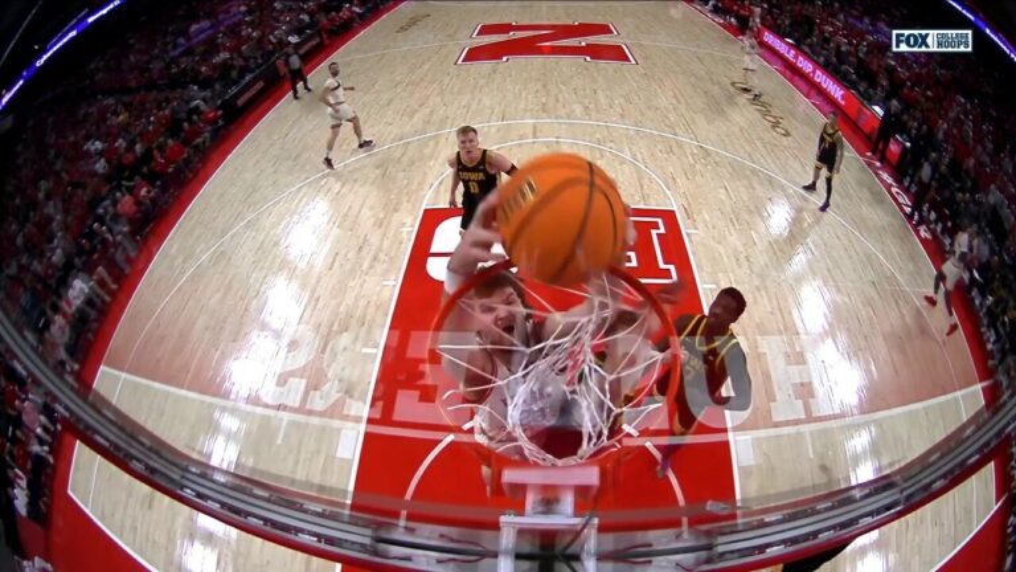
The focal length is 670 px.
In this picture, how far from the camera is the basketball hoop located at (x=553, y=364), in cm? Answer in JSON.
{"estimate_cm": 143}
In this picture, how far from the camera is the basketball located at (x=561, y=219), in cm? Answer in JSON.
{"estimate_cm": 106}
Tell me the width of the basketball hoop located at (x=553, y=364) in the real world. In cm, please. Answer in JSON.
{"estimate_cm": 39}
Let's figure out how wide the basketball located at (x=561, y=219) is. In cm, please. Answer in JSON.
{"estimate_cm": 21}
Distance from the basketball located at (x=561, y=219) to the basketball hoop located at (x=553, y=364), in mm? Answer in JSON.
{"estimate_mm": 463}
